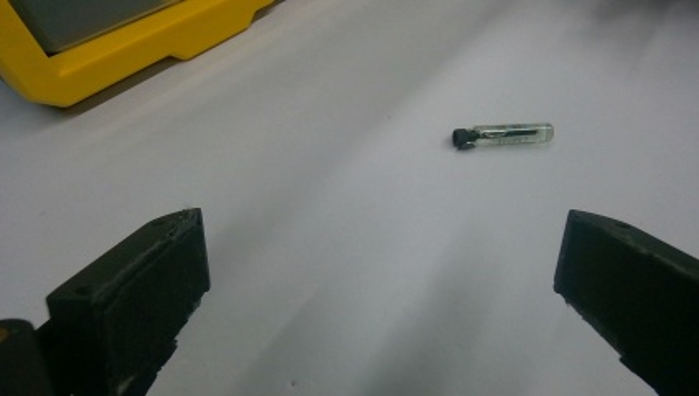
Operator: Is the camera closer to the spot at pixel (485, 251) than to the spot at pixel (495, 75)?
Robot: Yes.
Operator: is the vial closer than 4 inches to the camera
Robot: No.
